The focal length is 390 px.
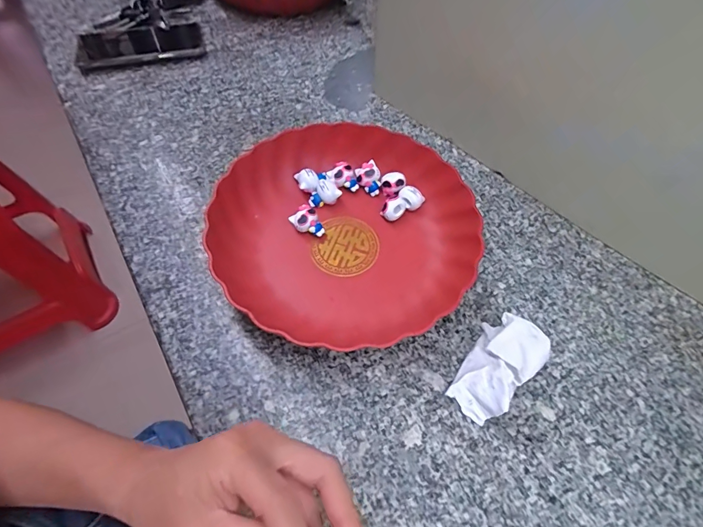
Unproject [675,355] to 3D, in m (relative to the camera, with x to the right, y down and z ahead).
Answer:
(0.293, 0.083, 0.353)

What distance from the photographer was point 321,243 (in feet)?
1.29

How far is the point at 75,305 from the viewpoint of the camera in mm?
1027

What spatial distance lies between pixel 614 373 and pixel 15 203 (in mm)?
1462

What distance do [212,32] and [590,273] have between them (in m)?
0.60

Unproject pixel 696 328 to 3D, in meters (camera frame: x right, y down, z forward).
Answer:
(0.324, 0.061, 0.366)

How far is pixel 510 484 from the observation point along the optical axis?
0.29m

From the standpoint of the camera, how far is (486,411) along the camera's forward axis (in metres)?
0.31

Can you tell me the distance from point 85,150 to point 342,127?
0.30 meters

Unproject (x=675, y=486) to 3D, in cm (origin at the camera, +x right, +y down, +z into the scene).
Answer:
(24.8, 17.1, 29.8)

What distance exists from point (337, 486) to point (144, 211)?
13.35 inches

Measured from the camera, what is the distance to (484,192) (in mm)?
442

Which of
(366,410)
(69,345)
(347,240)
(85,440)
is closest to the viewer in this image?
(85,440)

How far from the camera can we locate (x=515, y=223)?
42.2 centimetres

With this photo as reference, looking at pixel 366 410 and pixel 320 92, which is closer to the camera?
pixel 366 410

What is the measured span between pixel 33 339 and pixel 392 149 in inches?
42.13

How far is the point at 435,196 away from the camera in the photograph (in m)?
0.41

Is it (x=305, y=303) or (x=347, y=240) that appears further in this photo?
(x=347, y=240)

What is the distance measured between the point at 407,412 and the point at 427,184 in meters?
0.23

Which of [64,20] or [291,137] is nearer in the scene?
[291,137]

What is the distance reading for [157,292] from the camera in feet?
1.18

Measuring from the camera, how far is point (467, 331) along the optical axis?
35.5 cm

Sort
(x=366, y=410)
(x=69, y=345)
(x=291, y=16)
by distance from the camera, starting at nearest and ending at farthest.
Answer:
(x=366, y=410) → (x=291, y=16) → (x=69, y=345)
